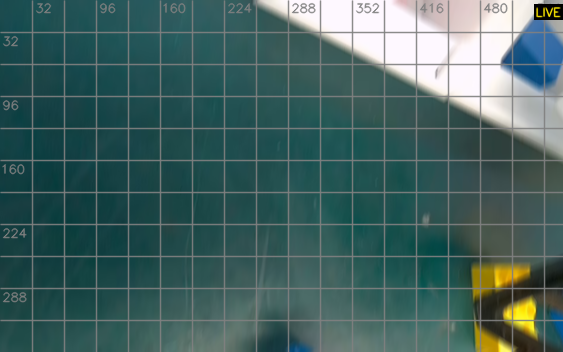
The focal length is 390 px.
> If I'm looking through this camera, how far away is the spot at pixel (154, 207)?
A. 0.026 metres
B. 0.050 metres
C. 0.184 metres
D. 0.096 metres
C
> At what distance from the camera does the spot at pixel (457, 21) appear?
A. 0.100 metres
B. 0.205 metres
B
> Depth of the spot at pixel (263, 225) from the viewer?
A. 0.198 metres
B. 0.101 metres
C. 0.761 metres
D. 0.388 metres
A
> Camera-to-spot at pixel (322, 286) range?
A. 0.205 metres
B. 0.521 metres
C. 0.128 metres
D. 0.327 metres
A
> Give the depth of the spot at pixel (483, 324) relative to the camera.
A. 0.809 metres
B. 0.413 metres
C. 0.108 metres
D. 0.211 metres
D
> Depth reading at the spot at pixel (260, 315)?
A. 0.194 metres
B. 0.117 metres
A
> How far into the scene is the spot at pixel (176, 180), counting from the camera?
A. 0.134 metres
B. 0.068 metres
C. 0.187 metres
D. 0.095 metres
C
